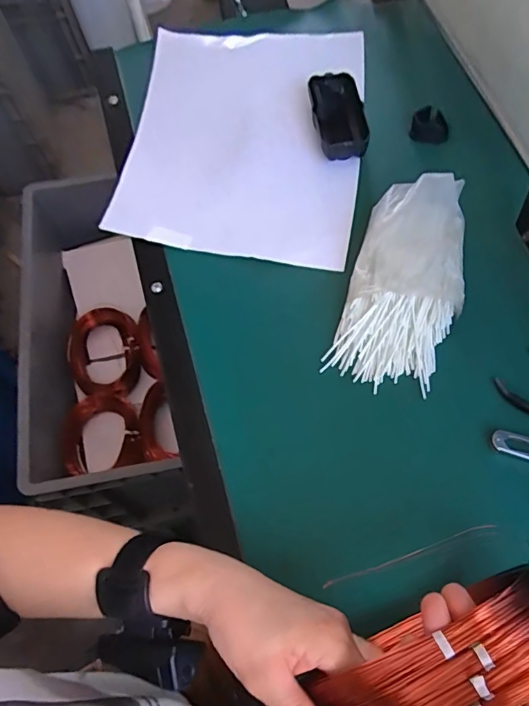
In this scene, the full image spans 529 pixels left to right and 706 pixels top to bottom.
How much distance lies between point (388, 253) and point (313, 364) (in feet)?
0.400

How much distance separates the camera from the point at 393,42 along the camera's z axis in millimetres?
719

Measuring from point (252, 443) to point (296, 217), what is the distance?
25.6 cm

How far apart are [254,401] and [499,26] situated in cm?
56.4

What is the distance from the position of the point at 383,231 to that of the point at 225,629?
37.3 centimetres

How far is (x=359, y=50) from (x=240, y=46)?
15.4cm

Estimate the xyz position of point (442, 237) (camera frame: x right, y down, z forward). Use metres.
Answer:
(0.172, -0.098, 0.459)

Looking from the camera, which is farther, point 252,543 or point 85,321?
point 85,321

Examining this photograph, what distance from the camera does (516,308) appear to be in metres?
0.439

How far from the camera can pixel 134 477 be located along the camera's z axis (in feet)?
2.173

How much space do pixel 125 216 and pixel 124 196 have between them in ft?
0.078

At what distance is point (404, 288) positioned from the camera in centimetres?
43.2

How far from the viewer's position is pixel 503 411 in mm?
375

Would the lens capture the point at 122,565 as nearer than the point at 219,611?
No

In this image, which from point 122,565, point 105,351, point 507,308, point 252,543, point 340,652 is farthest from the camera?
point 105,351

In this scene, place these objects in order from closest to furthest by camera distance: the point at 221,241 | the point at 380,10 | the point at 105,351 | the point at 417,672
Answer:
the point at 417,672 < the point at 221,241 < the point at 380,10 < the point at 105,351

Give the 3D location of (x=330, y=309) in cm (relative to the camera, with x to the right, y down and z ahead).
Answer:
(6.7, -3.1, 45.2)

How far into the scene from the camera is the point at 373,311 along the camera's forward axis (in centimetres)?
43.0

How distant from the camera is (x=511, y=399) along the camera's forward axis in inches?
14.96

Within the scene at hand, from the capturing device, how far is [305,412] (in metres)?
0.417

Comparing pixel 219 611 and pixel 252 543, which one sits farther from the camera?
pixel 252 543

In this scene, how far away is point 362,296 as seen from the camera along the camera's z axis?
438 mm

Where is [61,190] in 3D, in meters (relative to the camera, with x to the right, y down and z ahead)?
(-0.368, -0.270, 1.046)
